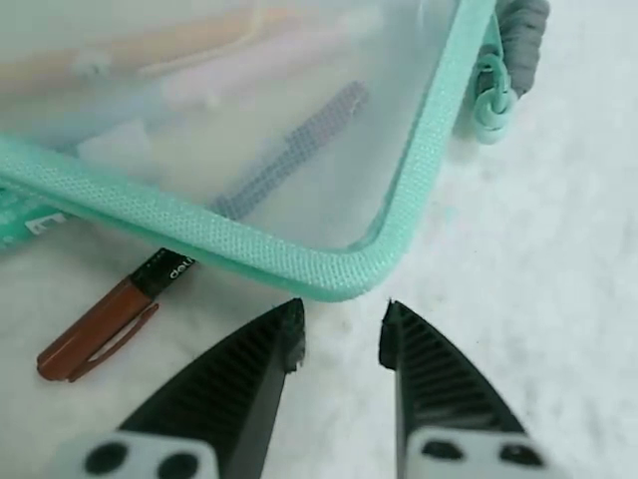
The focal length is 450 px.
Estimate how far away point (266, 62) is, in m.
0.169
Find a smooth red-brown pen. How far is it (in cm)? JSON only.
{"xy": [95, 323], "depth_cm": 14.6}
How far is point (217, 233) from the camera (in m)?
0.124
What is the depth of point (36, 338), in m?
0.156
